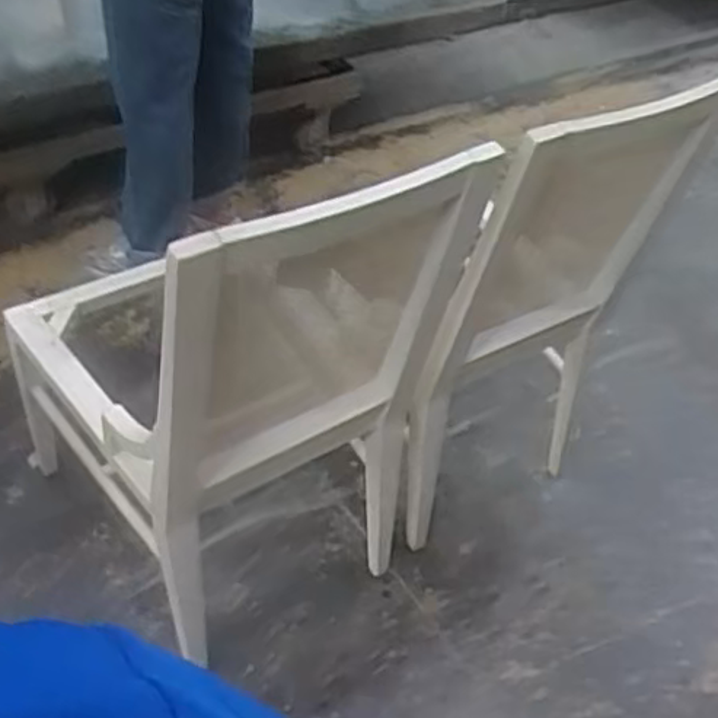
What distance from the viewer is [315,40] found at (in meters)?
2.186

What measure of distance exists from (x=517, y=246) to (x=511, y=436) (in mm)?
519

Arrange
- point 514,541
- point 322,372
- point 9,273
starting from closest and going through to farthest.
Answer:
point 322,372
point 514,541
point 9,273

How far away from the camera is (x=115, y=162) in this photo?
197.2 centimetres

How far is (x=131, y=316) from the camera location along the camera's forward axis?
2.056 meters

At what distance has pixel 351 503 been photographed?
179.4 cm

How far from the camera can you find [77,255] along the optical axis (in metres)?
2.066

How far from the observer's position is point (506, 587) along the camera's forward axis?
170.8 centimetres

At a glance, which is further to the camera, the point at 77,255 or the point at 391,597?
the point at 77,255

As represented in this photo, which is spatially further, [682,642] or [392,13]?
[392,13]

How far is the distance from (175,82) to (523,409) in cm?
98.4

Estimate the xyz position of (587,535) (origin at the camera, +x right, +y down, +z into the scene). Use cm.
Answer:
(45.4, 35.0, 181.2)

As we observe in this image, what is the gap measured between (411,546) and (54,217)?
1.091 metres

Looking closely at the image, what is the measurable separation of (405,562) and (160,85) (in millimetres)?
1015

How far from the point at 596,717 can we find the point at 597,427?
0.657 meters

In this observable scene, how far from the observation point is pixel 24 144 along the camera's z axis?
6.431 ft

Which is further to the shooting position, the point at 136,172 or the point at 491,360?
the point at 136,172

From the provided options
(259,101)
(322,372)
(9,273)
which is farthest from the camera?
(259,101)

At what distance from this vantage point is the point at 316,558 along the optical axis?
1715 millimetres

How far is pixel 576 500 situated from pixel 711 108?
88.8 cm

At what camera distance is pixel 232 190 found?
2.176 m

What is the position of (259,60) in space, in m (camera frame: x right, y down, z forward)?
(-0.242, -0.731, 2.215)

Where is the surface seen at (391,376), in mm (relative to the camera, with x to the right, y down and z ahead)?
(50, 27, 1428)
